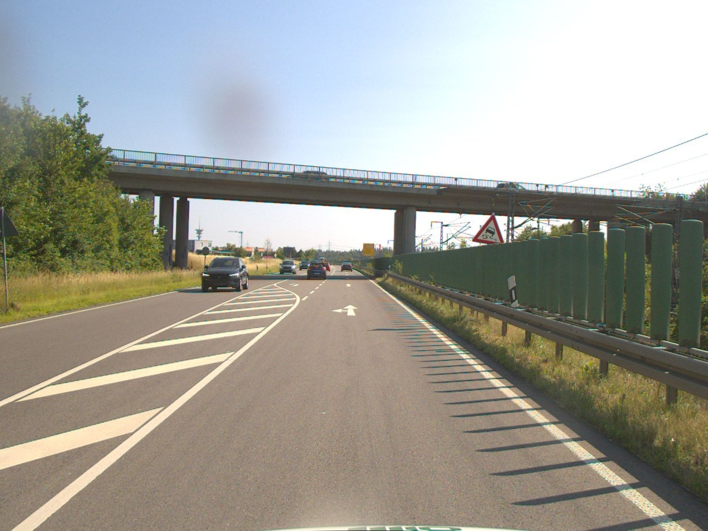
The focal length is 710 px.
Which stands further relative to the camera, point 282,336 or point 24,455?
point 282,336

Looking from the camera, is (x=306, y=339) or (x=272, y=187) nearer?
(x=306, y=339)

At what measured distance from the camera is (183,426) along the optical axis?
6576 mm

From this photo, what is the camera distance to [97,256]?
3931 centimetres

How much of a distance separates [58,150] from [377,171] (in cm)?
3631

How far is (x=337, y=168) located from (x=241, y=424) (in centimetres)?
5735

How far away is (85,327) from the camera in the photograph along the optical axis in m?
15.9

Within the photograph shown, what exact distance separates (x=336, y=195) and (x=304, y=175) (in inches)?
144

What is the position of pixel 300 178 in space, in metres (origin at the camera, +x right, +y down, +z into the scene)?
(-4.64, -7.17, 61.53)

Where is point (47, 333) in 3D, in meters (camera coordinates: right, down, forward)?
(-6.28, 1.33, 14.75)

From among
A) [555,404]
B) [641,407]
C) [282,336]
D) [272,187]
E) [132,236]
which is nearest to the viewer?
[641,407]

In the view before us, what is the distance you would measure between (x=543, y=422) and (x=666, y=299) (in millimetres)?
2008

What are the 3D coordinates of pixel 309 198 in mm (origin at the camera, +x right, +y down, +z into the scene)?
(-3972, -5699, 64142)

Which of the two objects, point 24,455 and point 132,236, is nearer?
point 24,455

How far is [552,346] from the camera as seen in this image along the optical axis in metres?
12.4

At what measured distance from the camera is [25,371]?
9.68 metres

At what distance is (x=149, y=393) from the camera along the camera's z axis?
8299 mm

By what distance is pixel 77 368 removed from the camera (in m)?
10.0

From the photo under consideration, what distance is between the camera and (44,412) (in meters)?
7.26

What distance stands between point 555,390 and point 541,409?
1005mm

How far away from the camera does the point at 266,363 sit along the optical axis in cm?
1052

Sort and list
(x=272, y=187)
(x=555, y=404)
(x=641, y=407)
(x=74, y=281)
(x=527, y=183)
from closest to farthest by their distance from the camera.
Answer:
(x=641, y=407) → (x=555, y=404) → (x=74, y=281) → (x=272, y=187) → (x=527, y=183)

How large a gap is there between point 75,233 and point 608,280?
30.6 meters
